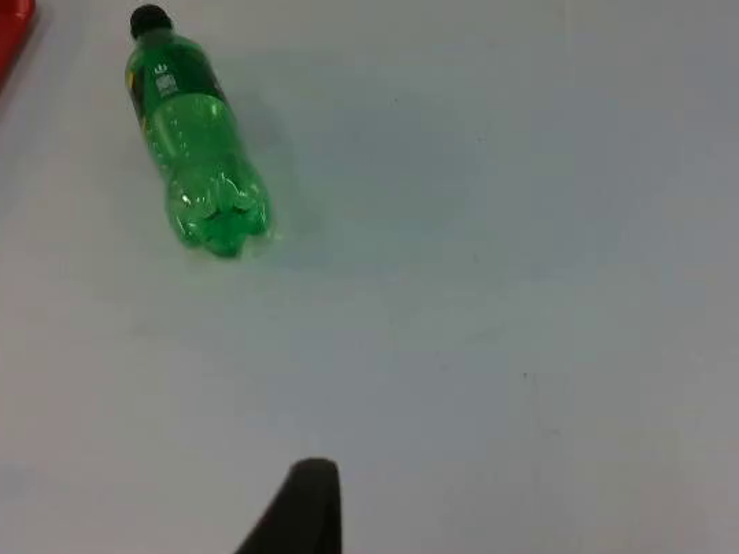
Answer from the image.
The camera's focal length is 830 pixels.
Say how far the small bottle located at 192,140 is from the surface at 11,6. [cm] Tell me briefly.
Estimated: 29.3 cm.
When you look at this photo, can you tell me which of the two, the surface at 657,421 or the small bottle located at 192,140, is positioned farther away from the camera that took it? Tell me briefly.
My answer is the small bottle located at 192,140.
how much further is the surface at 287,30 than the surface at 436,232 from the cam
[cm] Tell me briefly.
About 15.1 cm further away.
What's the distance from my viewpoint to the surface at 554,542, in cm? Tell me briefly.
40.3 cm or so.
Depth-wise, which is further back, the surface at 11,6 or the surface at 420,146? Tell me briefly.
The surface at 11,6, I'd say.
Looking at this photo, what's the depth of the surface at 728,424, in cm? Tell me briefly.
It's about 44.0 cm away.
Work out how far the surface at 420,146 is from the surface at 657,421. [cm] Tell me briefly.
approx 25.4 cm
